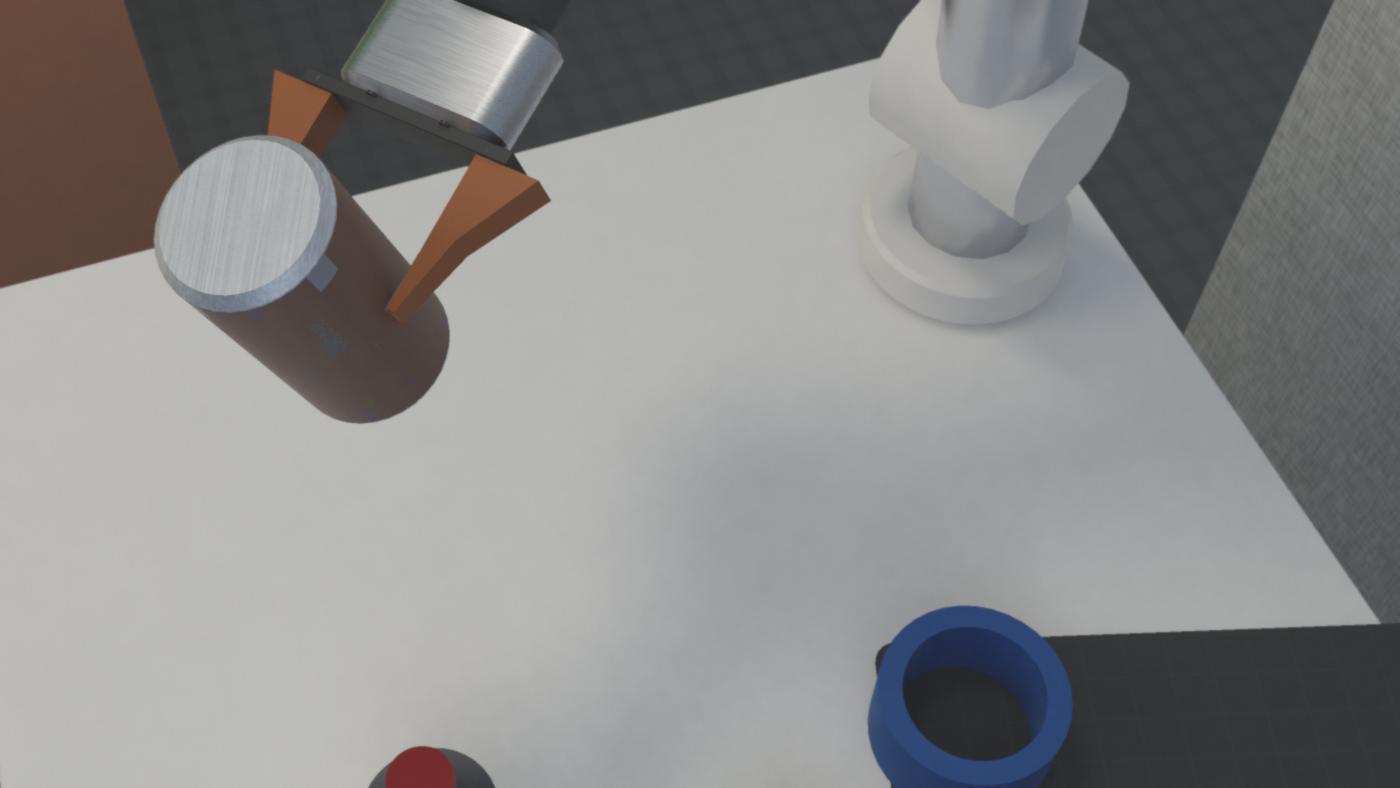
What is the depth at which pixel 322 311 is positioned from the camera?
570 millimetres

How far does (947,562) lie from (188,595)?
1.425ft

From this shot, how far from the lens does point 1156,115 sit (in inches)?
91.86

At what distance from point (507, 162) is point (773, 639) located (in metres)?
0.412

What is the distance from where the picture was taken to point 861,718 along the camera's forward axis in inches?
35.77

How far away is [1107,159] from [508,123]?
1795 millimetres

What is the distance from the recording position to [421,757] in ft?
2.428

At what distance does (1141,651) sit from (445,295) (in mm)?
480

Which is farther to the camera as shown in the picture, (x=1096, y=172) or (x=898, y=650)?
(x=1096, y=172)

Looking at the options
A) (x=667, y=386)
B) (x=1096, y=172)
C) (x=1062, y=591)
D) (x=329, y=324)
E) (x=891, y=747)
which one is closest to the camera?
(x=329, y=324)

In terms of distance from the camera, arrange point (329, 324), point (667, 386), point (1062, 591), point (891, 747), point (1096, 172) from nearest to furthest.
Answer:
point (329, 324)
point (891, 747)
point (1062, 591)
point (667, 386)
point (1096, 172)

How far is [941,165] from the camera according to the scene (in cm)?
98.8

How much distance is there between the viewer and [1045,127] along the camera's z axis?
0.924m

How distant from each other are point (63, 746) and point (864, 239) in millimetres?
565

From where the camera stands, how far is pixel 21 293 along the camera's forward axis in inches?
41.60

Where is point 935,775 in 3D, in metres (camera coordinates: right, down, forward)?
(0.119, 0.193, 0.842)

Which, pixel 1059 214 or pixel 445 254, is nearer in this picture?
pixel 445 254

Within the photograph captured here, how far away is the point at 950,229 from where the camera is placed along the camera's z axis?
103.6cm

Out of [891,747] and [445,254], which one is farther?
[891,747]

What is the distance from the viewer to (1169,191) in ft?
7.389

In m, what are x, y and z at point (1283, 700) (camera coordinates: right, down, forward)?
(0.324, 0.170, 0.921)

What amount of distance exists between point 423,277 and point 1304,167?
110.1cm

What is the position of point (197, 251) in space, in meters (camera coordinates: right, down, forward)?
(-0.169, -0.048, 0.557)
